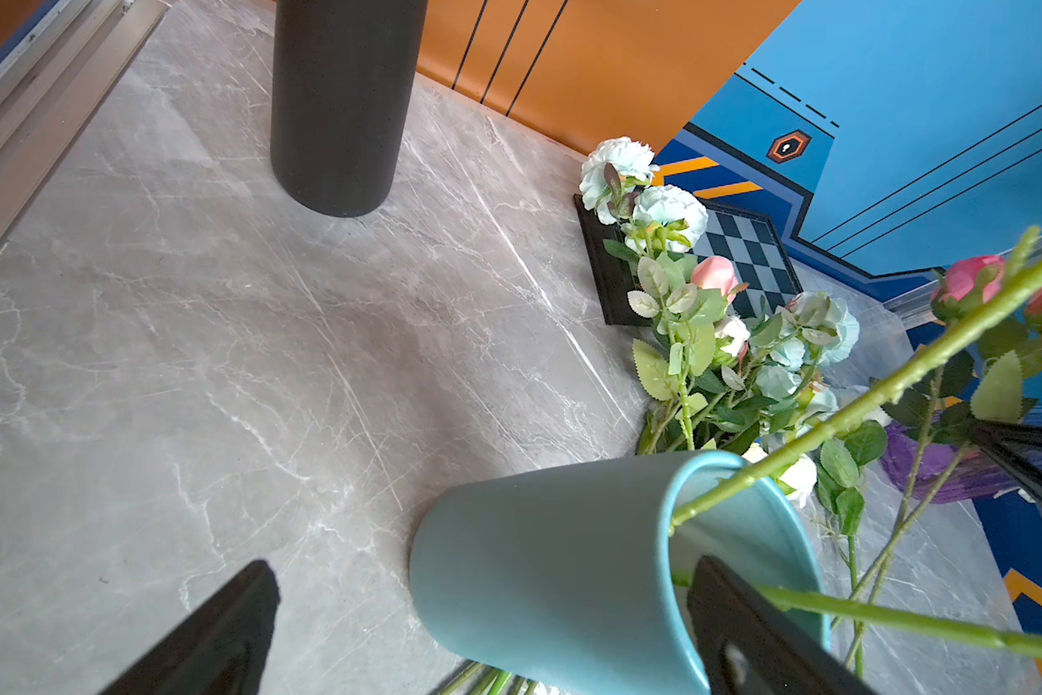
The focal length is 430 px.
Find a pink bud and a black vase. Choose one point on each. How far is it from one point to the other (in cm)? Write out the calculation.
Pink bud: at (714, 275), depth ~ 41.7 cm
Black vase: at (349, 9), depth ~ 23.3 cm
Difference across the image ~ 31.6 cm
Depth difference = 41.7 - 23.3 = 18.4 cm
Distance = sqrt(difference across the image**2 + depth difference**2) = sqrt(31.6**2 + 18.4**2) = 36.6 cm
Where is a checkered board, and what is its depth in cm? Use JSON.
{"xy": [739, 235], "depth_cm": 55.3}
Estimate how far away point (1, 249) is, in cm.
26.2
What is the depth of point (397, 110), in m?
0.302
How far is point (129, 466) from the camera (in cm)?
24.8
